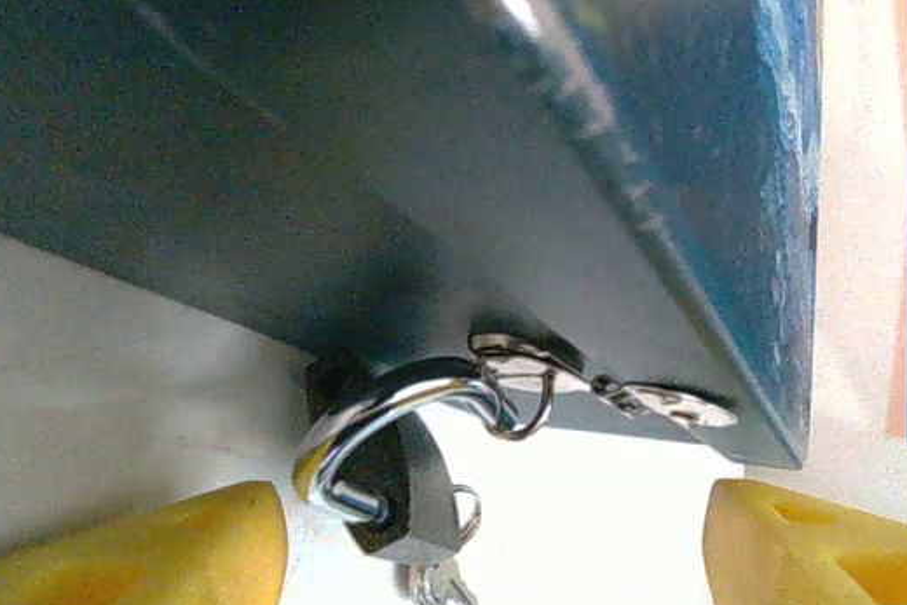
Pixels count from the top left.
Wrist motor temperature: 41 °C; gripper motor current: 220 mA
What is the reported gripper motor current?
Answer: 220 mA
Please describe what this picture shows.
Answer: The picture shows an open padlock with keys in it, hanging from a metal latch on a dark, box-like object, with two yellow gripper fingers at the lower edges.
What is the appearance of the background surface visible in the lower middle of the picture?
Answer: It is a plain, very bright white surface.
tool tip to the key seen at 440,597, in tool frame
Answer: Left: 0.01 m, down: 0.06 m, forward: 0.03 m
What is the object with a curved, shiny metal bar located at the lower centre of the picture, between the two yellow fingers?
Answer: An open padlock
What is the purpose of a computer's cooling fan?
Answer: It moves air through the computer to carry heat away from its components.
